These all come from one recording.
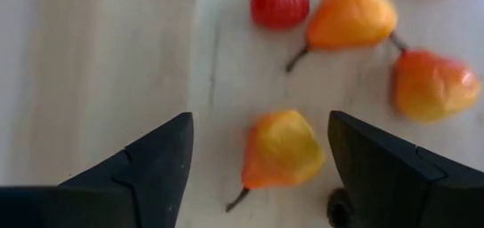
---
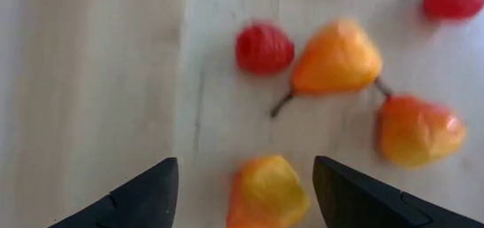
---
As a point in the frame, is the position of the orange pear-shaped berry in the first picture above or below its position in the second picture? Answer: Above
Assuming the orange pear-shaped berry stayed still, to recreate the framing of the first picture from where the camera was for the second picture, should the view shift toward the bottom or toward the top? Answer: Toward the bottom
